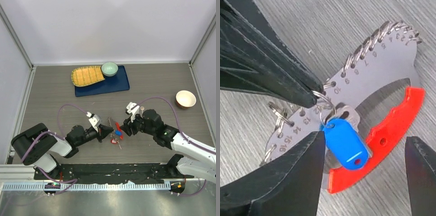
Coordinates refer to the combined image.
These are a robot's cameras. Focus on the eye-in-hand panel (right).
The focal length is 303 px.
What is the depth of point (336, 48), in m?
0.289
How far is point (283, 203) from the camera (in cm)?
8.2
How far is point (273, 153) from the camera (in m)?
0.198
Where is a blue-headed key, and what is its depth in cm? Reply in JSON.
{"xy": [346, 142], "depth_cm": 21.2}
